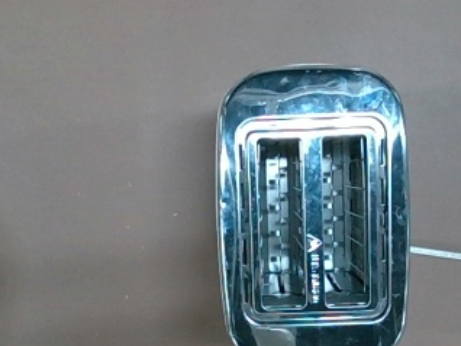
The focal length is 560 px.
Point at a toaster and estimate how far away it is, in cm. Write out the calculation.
Location: (313, 222)
Opposite edges: (218, 217), (409, 217)
Apparent size = 409 - 218 = 191 px
Real size ≈ 15.5 cm
Distance from the camera = focal length × real size / apparent size = 560 × 15.5 / 191 = 45.4 cm
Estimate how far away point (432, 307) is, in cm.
63.5
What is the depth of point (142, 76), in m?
0.614
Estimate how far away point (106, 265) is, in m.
0.634
